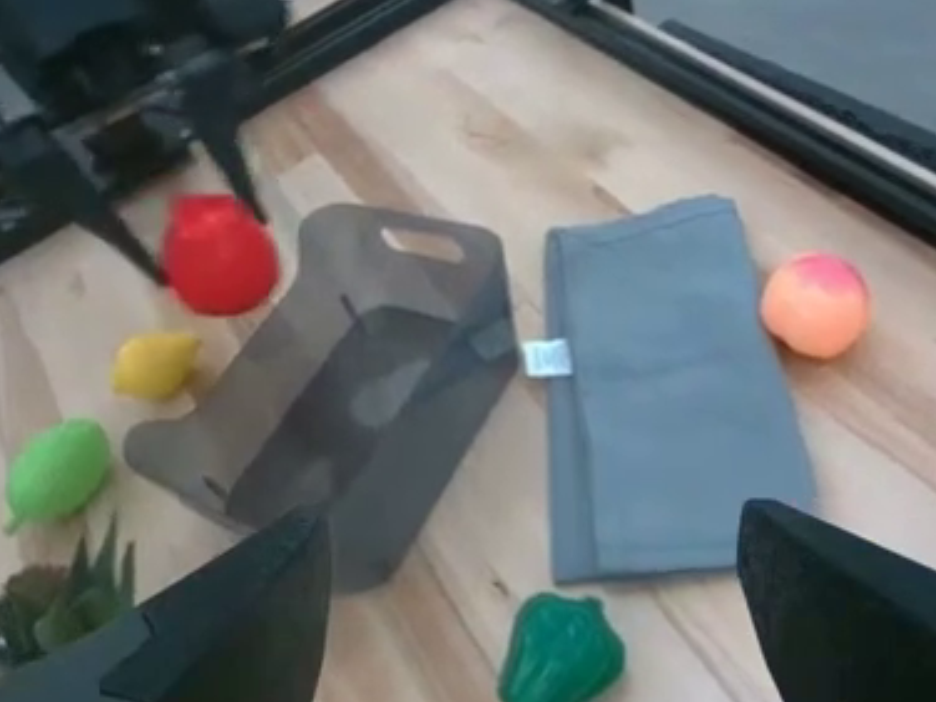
Distance from the claw tips to the grey-blue cloth seen at x=670, y=411 is estimated at 319 mm.
The off-center distance of the pink-orange peach seen at x=815, y=292 from the gripper centerline is 163 mm to the right.
The gripper's remaining advance to be level with the pink-orange peach seen at x=815, y=292 is 293 mm.
